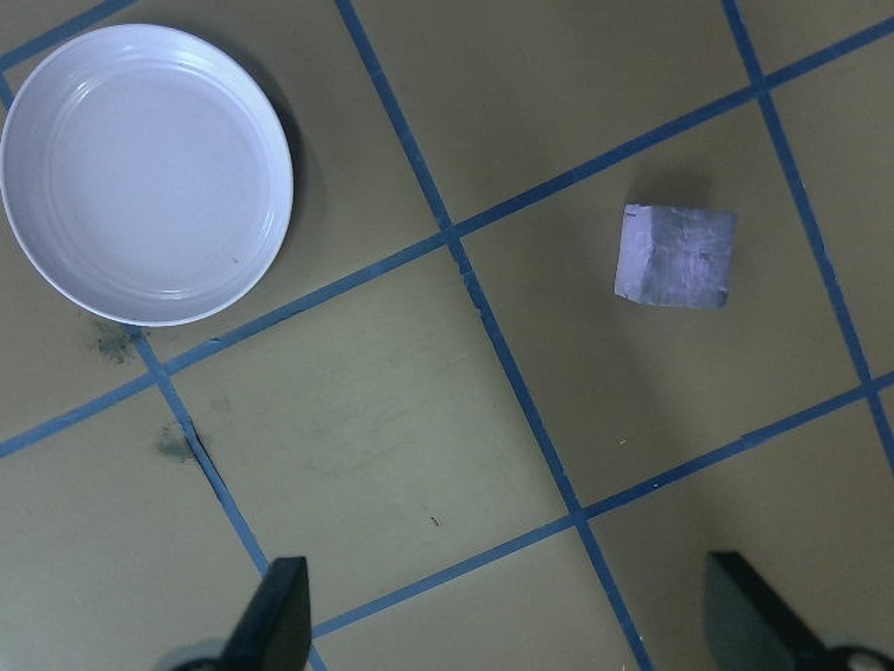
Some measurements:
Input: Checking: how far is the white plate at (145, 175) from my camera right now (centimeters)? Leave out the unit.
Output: 45.5
